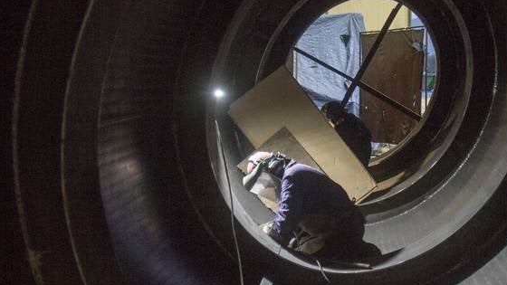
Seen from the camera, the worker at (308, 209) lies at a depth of 3.08m.
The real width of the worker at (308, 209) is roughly 0.49m.
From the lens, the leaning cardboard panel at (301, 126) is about 3.63m away.
